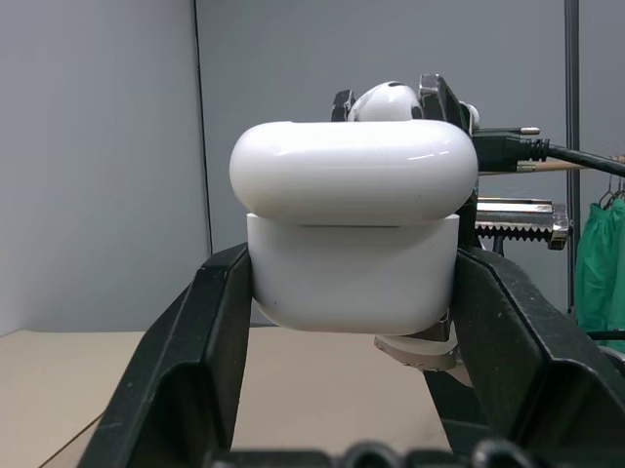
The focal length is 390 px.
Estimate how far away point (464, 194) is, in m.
0.08
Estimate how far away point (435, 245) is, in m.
0.08
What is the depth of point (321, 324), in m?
0.09
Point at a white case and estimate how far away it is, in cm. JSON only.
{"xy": [353, 244], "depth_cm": 8.6}
